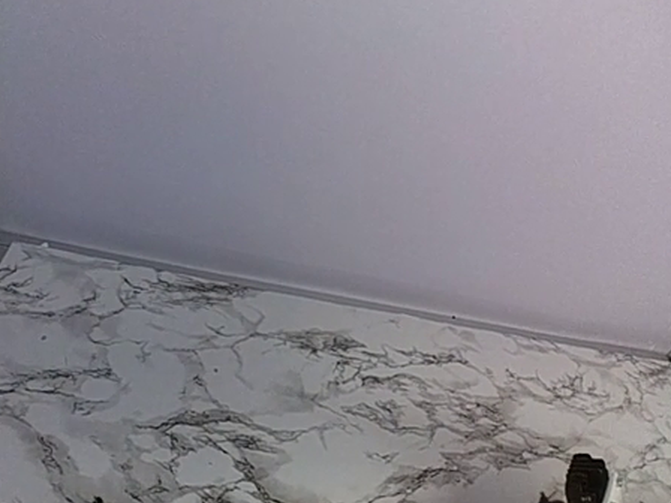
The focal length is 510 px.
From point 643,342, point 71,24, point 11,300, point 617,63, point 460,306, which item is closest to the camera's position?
point 71,24

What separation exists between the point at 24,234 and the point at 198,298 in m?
0.246

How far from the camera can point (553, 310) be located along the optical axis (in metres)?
0.728

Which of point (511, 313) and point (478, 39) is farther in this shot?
point (511, 313)

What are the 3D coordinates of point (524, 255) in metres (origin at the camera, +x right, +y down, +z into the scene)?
(0.257, 0.003, 0.656)

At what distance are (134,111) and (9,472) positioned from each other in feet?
1.208

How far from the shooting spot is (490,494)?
465 millimetres

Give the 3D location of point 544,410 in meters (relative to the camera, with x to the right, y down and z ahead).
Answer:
(0.271, 0.202, 0.591)

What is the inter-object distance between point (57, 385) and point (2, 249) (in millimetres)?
231

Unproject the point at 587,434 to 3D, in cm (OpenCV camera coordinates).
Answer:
(33.5, 23.7, 57.9)

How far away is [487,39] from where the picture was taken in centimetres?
47.6

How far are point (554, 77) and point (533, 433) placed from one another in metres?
0.414

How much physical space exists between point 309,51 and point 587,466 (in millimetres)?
431

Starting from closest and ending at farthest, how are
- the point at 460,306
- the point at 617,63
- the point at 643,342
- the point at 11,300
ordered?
the point at 11,300 < the point at 617,63 < the point at 460,306 < the point at 643,342

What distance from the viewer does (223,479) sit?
39.5 cm

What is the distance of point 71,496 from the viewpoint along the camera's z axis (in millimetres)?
332

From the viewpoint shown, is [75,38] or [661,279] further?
[661,279]

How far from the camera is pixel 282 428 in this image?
45.7cm

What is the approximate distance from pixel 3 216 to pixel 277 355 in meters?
0.386

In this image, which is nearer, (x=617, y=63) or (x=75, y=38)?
(x=75, y=38)

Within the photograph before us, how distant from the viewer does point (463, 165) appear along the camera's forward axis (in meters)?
0.565

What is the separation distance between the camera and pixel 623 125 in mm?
543

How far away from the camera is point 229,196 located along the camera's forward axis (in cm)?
56.1
